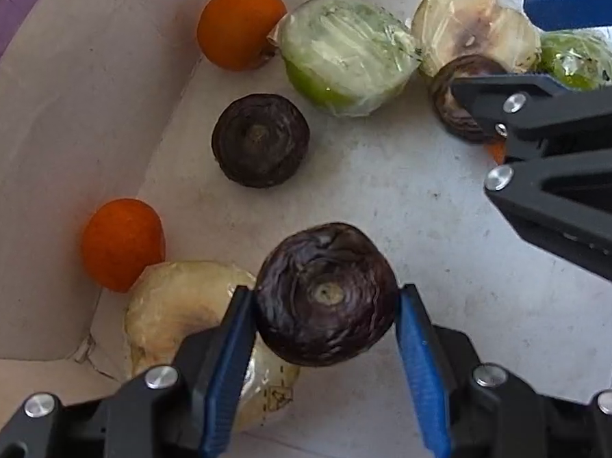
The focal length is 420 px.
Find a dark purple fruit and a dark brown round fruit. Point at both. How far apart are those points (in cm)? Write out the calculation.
Dark purple fruit: pixel (460, 127), depth ≈ 16.4 cm
Dark brown round fruit: pixel (327, 288), depth ≈ 11.1 cm
Offset across the image ≈ 7.5 cm
Depth offset = 16.4 − 11.1 = 5.3 cm
Distance = √(offset across the image² + depth offset²) = √(7.5² + 5.3²) = 9.2 cm
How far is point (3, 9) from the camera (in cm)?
8.9
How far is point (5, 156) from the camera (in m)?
0.103
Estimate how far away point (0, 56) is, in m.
0.092
